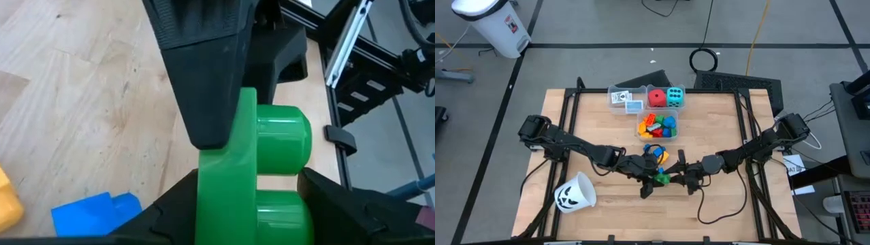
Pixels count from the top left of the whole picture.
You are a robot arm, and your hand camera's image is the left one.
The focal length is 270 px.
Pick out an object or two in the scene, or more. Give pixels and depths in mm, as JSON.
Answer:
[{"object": "green block", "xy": [252, 185], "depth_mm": 88}]

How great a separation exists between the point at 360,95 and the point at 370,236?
24.43 inches

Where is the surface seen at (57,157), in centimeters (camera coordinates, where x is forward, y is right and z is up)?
(22.7, -13.7, -3.0)

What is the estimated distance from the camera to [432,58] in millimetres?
531

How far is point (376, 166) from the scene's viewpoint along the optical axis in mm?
1696

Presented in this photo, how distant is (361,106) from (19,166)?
64.9 centimetres

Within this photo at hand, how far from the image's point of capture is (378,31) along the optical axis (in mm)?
2735

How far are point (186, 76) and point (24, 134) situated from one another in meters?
0.21

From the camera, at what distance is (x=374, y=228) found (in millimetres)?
58

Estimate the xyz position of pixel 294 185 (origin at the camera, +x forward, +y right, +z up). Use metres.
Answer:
(0.317, 0.093, -0.076)

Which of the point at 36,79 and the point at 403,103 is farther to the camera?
the point at 403,103

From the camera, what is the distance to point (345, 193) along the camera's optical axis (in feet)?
0.26

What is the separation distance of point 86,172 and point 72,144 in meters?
0.03

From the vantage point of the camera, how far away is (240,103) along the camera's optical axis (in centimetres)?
10.0

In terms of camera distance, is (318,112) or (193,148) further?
(318,112)

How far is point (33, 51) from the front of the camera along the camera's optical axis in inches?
10.55

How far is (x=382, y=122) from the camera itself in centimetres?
199.0

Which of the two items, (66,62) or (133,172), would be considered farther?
(66,62)
